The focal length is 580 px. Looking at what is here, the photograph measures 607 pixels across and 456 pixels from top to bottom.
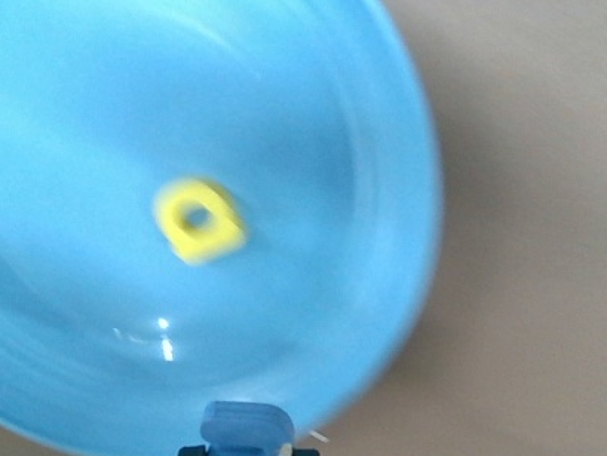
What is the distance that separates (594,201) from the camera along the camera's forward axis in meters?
0.191

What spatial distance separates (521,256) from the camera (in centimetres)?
19.9

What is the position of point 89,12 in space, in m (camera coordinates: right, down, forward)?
(-0.063, -0.063, 0.171)

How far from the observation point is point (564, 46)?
0.175m

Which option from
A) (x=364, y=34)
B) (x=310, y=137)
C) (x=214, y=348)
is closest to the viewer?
(x=364, y=34)

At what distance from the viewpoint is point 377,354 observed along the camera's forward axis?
188mm

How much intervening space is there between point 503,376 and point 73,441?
16.5cm

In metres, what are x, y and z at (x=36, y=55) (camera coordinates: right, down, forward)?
(-0.082, -0.053, 0.177)

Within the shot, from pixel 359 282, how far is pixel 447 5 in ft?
0.289

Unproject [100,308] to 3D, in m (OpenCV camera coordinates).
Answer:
(-0.075, 0.029, 0.206)

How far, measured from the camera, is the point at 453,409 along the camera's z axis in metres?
0.223

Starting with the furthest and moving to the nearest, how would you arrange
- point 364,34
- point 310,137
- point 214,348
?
point 214,348 > point 310,137 > point 364,34

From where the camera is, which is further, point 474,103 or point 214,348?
point 214,348

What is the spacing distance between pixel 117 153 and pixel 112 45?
1.32 inches

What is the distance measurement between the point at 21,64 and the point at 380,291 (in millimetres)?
133

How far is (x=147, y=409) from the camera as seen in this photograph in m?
0.213

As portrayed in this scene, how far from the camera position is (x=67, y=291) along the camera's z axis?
0.672ft

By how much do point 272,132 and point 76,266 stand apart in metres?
0.085

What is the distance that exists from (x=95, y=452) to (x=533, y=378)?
16.8cm

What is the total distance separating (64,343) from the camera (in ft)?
0.691

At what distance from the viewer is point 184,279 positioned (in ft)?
0.662

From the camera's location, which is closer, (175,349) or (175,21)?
(175,21)

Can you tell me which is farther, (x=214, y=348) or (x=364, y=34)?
(x=214, y=348)
